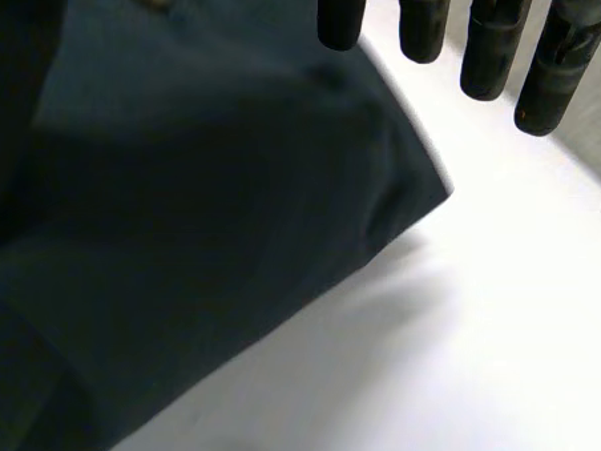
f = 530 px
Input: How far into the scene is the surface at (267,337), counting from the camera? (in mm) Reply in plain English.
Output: The camera is 184 mm from the surface at (267,337).
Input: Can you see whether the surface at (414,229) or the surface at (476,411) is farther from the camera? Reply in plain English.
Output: The surface at (414,229) is further away.
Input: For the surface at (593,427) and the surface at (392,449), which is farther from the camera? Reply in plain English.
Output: The surface at (593,427) is deeper.
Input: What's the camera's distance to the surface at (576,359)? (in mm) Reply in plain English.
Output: 264 mm.
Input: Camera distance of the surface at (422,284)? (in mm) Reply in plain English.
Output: It's about 247 mm away.
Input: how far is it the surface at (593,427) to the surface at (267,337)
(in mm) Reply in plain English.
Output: That's roughly 162 mm.
